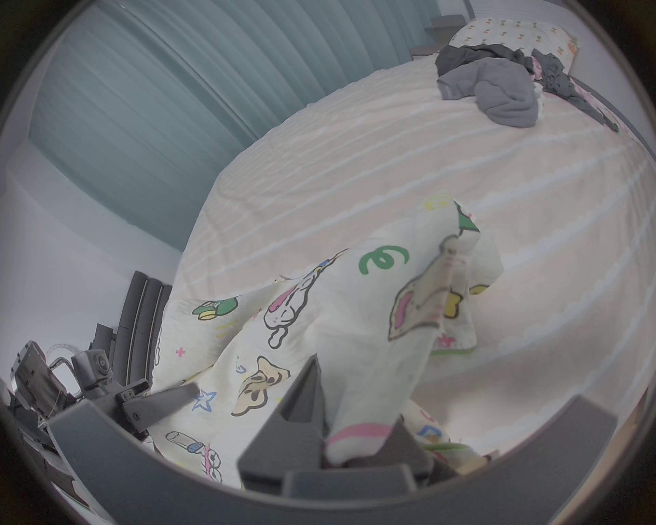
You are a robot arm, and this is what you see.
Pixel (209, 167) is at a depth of 117.8 cm.
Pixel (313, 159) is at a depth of 41.2 cm.
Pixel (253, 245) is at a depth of 37.0 cm.
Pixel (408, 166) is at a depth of 25.0 cm.
